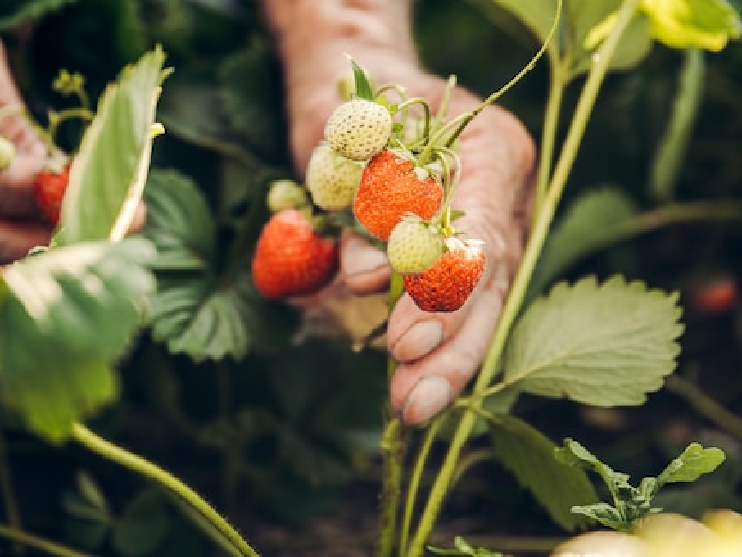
(1) Estimate the distance that separates the surface at (356, 367) and the red ripe strawberry near (393, 194).
[a] 19.6 in
[b] 10.0 in
Solution: b
(2) Estimate how far from the lens the red ripe strawberry near (393, 194) is.
[a] 19.4 in
[b] 11.1 in
Solution: a
(3) Looking at this photo, what's the depth of the strawberry cluster?
[a] 19.7 in
[b] 31.1 in
[c] 12.4 in
[d] 49.2 in
Solution: a
